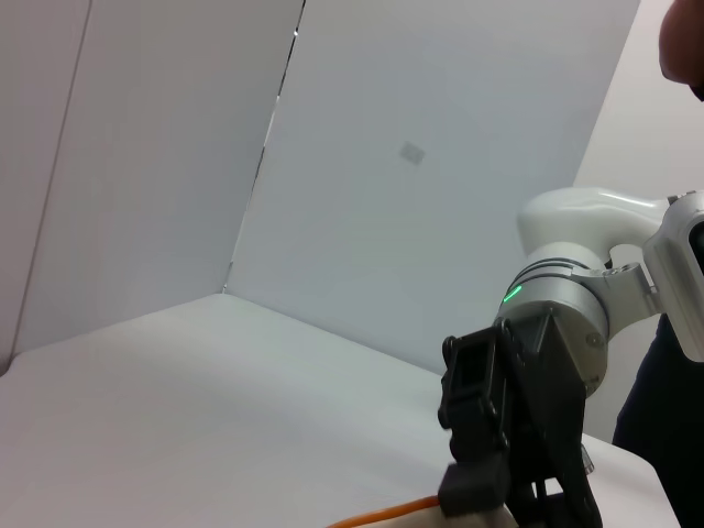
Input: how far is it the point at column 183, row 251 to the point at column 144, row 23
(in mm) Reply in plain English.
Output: Roughly 288mm.
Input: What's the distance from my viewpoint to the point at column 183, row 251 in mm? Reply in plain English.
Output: Its depth is about 813mm.
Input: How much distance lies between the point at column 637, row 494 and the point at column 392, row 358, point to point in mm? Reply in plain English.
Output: My estimate is 329mm.
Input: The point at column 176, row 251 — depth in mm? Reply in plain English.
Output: 798mm.
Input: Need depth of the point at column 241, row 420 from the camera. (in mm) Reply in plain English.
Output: That's 592mm.
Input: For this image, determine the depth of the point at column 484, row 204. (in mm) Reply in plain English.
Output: Roughly 863mm.
